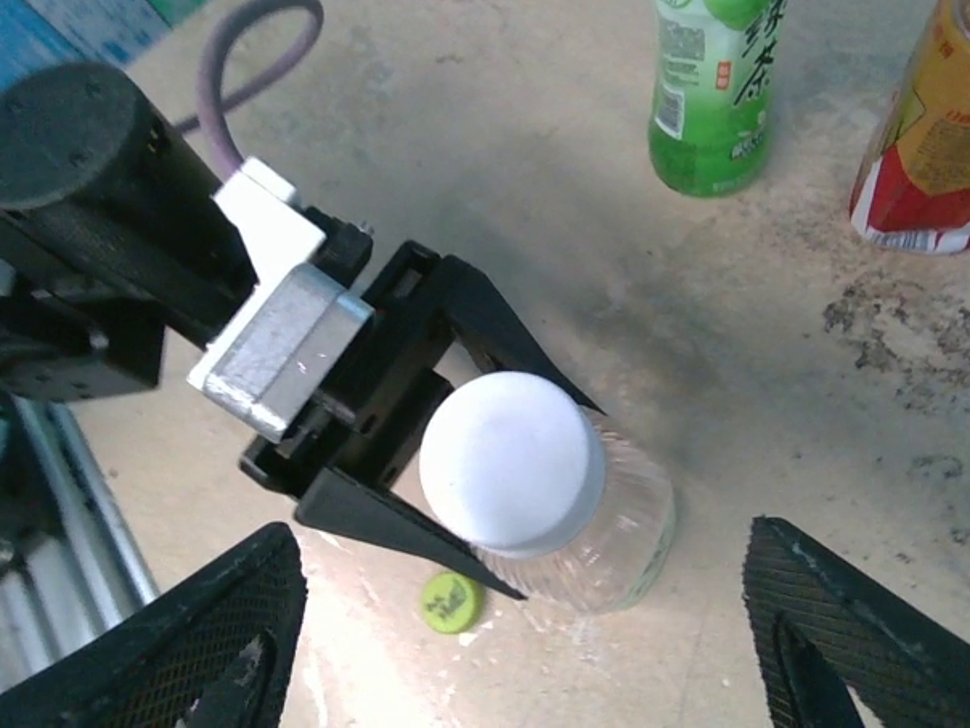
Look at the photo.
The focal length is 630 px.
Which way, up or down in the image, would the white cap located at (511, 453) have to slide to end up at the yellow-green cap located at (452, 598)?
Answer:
down
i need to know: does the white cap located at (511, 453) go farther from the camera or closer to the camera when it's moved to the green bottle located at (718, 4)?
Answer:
farther
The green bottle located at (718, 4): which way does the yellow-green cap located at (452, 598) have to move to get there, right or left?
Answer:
right
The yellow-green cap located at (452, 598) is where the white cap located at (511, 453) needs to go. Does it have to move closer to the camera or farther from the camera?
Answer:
farther
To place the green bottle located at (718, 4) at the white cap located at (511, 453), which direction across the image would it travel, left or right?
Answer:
left
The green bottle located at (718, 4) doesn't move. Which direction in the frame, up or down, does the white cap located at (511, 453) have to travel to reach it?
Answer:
up
